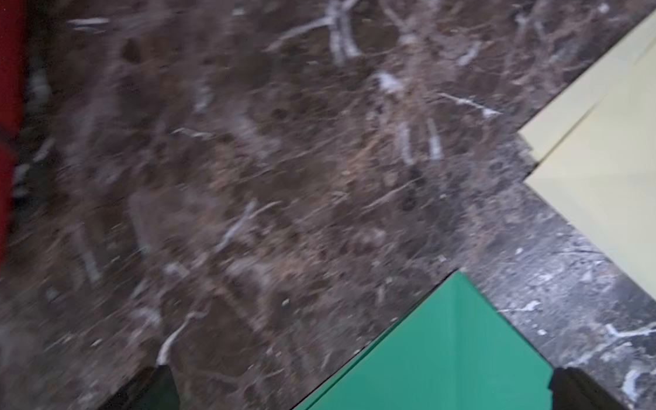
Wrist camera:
Hey, which is nearer the camera, the spot at pixel (518, 97) or the spot at pixel (449, 372)?
The spot at pixel (518, 97)

How far is the spot at pixel (279, 38) from where the picture was taken (inches)?
9.1 inches

If I'm looking through this camera, how far away is the spot at pixel (517, 72) (inches)?
7.9 inches

